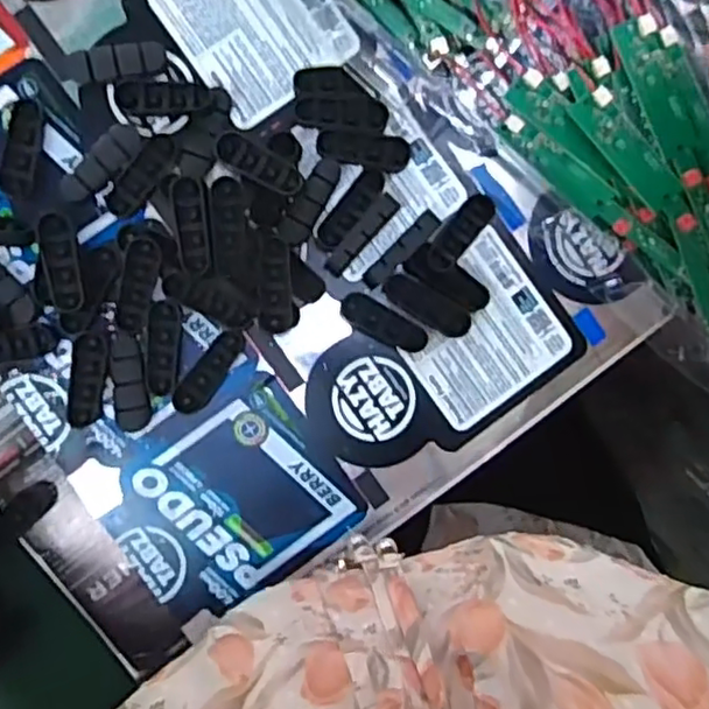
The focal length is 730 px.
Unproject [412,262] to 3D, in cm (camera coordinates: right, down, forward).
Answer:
(3.0, -4.7, 38.0)

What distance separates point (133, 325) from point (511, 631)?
8.99 inches

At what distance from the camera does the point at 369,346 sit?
38.4 cm

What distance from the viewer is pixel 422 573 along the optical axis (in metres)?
0.315

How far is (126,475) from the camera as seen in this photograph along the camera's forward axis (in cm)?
37.7

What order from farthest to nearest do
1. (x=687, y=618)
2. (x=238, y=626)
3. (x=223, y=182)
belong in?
(x=223, y=182)
(x=238, y=626)
(x=687, y=618)

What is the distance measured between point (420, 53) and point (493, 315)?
0.461ft

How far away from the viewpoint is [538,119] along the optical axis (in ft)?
1.198

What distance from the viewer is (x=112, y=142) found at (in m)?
0.361

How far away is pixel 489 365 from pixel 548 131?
4.82 inches

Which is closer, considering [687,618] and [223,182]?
[687,618]

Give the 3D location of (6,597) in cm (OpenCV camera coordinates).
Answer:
(-18.0, 12.5, 37.9)

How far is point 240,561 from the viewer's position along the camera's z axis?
382 millimetres

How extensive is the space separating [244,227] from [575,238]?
6.94 inches

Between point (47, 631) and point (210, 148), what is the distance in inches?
10.46

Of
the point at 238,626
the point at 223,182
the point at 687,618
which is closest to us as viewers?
the point at 687,618

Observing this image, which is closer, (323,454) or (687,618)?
(687,618)

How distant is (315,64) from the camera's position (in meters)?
0.381

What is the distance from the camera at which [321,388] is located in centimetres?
38.3

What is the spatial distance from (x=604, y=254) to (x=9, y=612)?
1.199 ft

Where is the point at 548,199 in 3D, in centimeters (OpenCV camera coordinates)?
(10.3, -8.2, 38.8)

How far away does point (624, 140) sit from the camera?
1.186 feet

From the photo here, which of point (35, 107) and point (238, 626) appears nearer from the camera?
point (238, 626)
